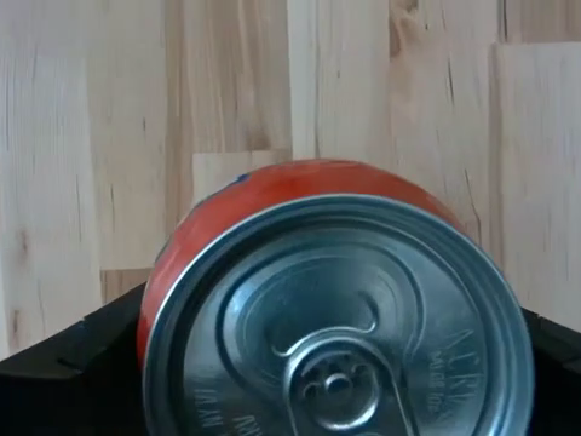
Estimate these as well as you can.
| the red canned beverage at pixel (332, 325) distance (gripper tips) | 4.3 centimetres |
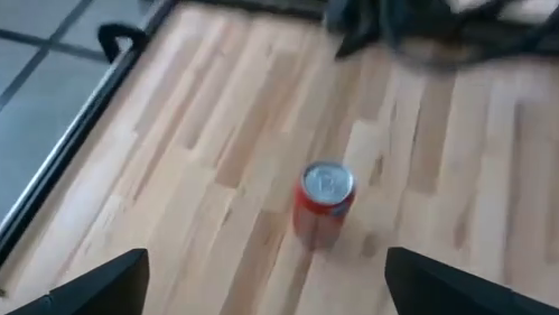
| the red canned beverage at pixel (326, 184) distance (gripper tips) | 28.7 centimetres |
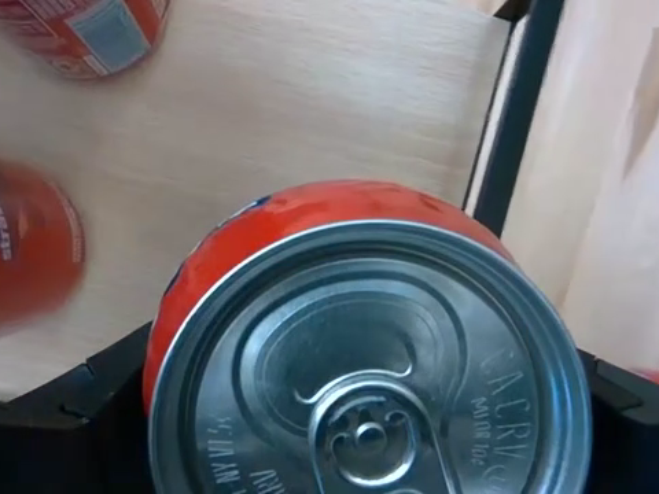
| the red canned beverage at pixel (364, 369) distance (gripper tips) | 4.0 centimetres |
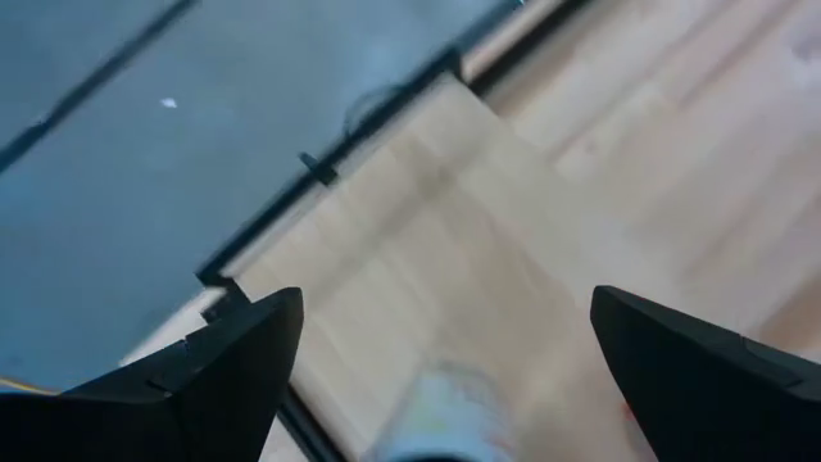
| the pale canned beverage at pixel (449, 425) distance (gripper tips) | 3.4 centimetres |
